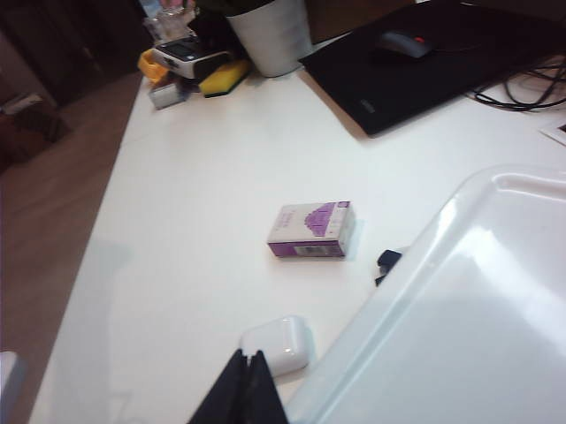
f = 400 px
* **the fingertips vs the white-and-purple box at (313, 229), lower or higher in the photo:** lower
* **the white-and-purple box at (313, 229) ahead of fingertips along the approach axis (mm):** 251
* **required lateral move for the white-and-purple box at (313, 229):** right
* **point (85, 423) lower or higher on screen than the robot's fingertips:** lower
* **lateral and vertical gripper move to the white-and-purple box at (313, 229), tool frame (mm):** 28 right, 130 down
